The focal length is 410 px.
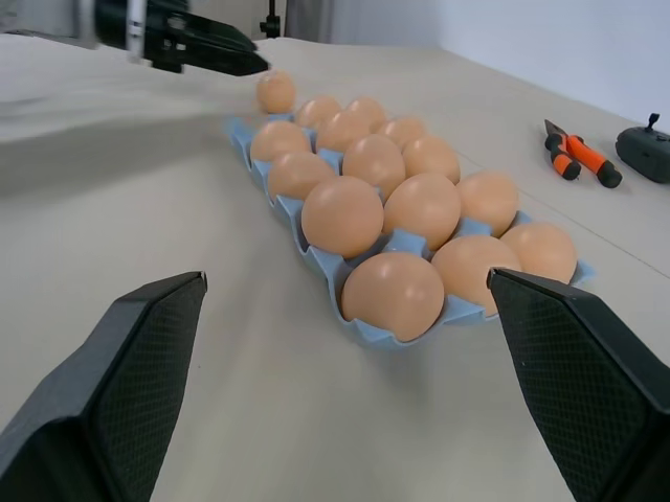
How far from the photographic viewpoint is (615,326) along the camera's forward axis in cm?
6.8

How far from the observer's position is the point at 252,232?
262mm

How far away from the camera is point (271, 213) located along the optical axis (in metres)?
0.282

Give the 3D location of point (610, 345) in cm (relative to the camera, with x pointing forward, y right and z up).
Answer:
(6.4, 4.3, -1.5)

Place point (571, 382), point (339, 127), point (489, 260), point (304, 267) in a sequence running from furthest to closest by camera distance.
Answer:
point (339, 127)
point (304, 267)
point (489, 260)
point (571, 382)

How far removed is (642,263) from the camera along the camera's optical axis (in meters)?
0.294

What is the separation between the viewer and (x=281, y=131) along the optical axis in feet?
0.907

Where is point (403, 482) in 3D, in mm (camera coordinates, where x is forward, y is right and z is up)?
(146, 26, -83)

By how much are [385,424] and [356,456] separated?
0.019 metres

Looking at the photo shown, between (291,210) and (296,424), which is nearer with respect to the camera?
(296,424)

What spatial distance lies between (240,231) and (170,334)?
0.605 feet

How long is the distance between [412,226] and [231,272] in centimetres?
10.2

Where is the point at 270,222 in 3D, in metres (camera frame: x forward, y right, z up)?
(0.273, -0.039, 0.017)

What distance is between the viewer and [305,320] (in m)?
0.207

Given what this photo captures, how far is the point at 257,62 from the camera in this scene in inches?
14.40

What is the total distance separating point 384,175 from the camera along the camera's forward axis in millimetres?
260

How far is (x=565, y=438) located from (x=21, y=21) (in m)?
0.401

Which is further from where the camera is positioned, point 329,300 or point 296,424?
point 329,300

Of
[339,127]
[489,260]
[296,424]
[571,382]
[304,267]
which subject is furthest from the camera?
[339,127]

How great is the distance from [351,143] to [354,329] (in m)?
0.156

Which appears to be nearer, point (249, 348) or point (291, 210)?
point (249, 348)

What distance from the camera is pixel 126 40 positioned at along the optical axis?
0.322 meters

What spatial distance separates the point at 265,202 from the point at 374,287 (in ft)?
0.451
